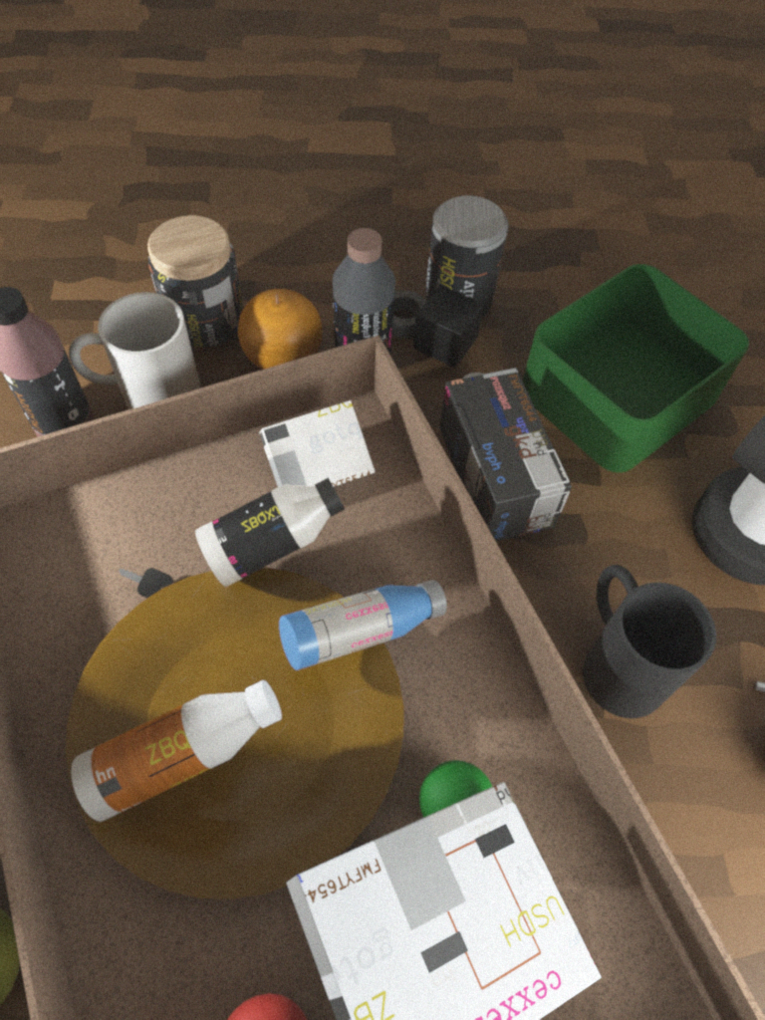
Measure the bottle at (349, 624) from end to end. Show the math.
True size ≈ 13.4 cm
Edges: (283, 644), (444, 596)
Size in pixels = √((444 - 283)² + (644 - 596)²) = 168 px
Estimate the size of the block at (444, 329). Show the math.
True size ≈ 6.9 cm
Edges: (432, 357), (461, 294)
Size in pixels = √((461 - 432)² + (357 - 294)²) = 69 px
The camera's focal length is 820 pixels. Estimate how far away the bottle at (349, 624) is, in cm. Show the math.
Distance from the camera = focal length × true size / size in pixels = 820 × 13.4 / 168 = 65.4 cm
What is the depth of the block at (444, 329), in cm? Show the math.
Distance from the camera = focal length × true size / size in pixels = 820 × 6.9 / 69 = 82.0 cm
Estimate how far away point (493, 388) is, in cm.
73.9
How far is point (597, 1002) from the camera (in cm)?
55.3
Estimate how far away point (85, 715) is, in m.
0.62
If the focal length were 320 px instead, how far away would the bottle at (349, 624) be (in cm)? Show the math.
Distance from the camera = focal length × true size / size in pixels = 320 × 13.4 / 168 = 25.5 cm
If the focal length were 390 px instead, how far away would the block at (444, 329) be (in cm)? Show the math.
Distance from the camera = focal length × true size / size in pixels = 390 × 6.9 / 69 = 39.0 cm
